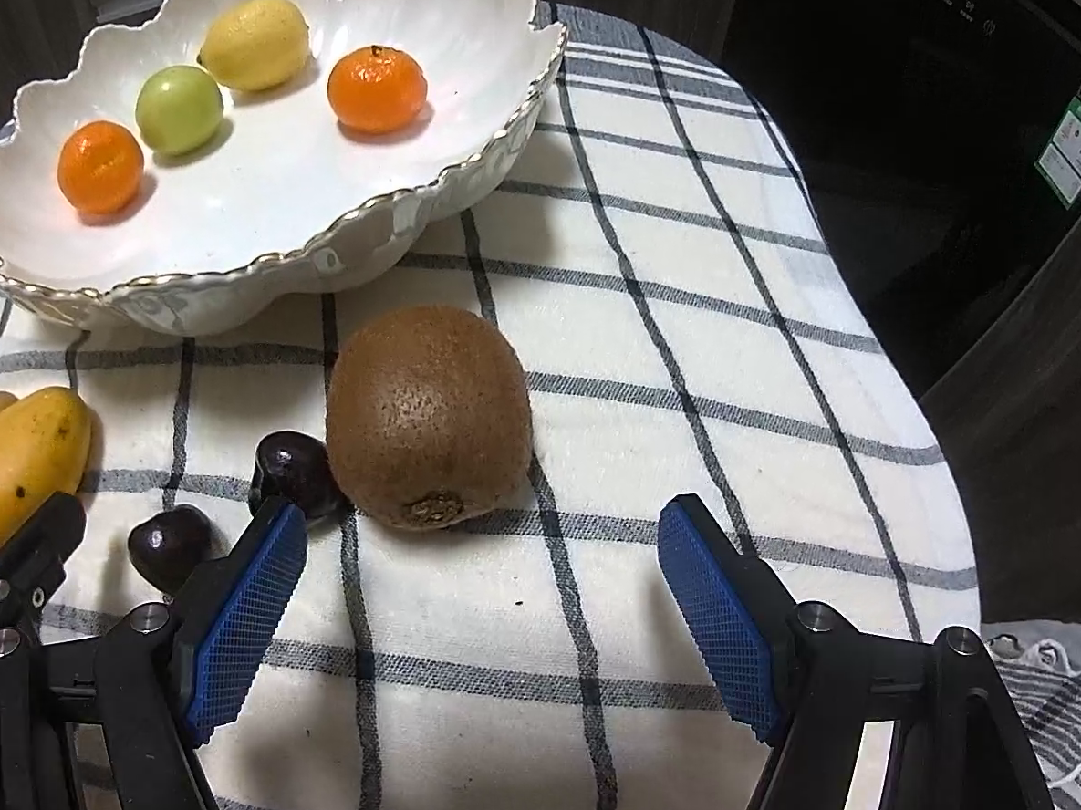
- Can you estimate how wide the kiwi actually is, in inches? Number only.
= 2.1
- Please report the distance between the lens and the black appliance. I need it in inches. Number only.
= 13.0
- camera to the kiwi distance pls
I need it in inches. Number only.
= 5.2
